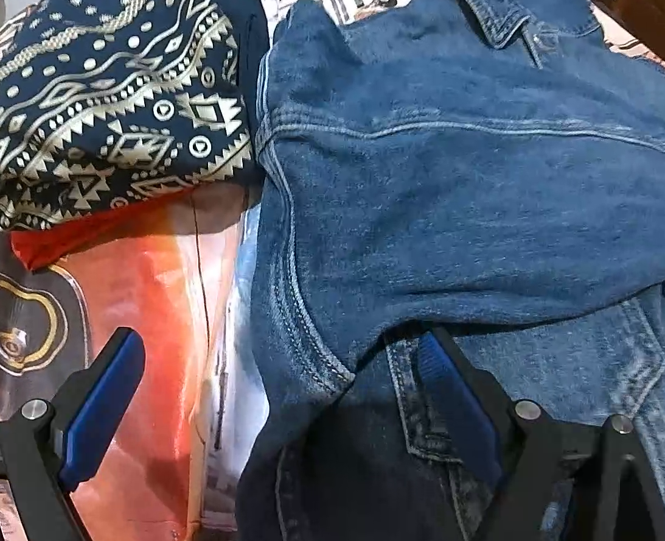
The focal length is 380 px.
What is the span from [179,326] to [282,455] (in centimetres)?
10.9

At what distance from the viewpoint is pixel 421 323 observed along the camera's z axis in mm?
134

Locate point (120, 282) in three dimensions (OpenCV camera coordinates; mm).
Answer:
(-128, 10, 201)

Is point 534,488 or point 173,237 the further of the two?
point 173,237

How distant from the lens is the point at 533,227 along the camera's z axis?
5.76 inches

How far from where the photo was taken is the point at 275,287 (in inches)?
5.83

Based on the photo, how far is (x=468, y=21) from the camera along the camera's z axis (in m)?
0.223

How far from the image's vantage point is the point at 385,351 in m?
0.132

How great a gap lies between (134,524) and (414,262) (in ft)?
0.600

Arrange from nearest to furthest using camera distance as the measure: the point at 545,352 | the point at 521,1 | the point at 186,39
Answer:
the point at 545,352 → the point at 186,39 → the point at 521,1

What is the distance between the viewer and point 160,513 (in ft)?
0.464

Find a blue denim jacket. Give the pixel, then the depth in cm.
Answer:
(493, 180), 15.8 cm

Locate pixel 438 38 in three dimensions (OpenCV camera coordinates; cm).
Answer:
(8.2, -16.3, 22.5)

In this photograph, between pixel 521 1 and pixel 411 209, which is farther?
pixel 521 1

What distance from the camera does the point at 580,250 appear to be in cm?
13.9

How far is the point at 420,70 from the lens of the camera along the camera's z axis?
0.666 feet

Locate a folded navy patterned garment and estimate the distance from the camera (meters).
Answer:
(116,107), 0.159 meters

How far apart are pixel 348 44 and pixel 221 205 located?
0.142 meters

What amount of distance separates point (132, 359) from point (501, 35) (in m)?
0.297
